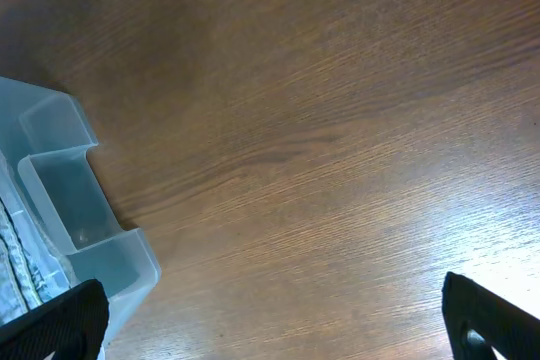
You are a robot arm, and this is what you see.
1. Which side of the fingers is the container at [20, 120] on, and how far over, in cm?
27.7 cm left
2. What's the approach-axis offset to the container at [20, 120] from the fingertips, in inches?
approx. 11.3 in
